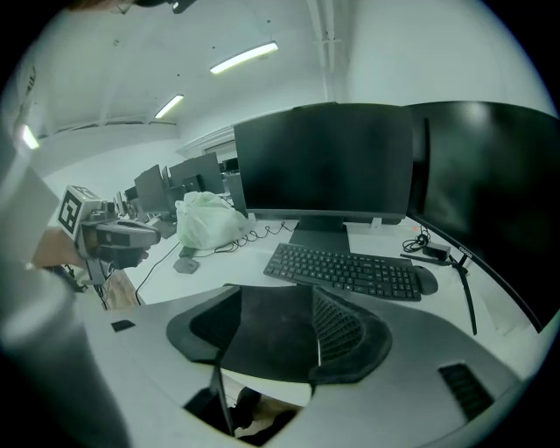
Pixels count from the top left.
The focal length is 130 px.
The difference in camera distance, the spot at (246, 240) minus the spot at (255, 122), is 19.5 cm.
Along the camera's viewing axis, the spot at (255, 134) is 37.0 cm out.
The depth at the spot at (172, 185) is 97.8 cm.
The distance separating the spot at (246, 240) and the spot at (194, 110) is roughly 488.7 cm.
From the lens, the spot at (194, 110) is about 292.2 cm away.
Of the spot at (278, 227) and the spot at (301, 255), the camera is closer to the spot at (301, 255).
Taking depth into account, the spot at (172, 185) and the spot at (255, 122) are 108.0 cm apart.
Taking depth into account, the spot at (255, 134) and the spot at (301, 255) are 40.4 cm apart.
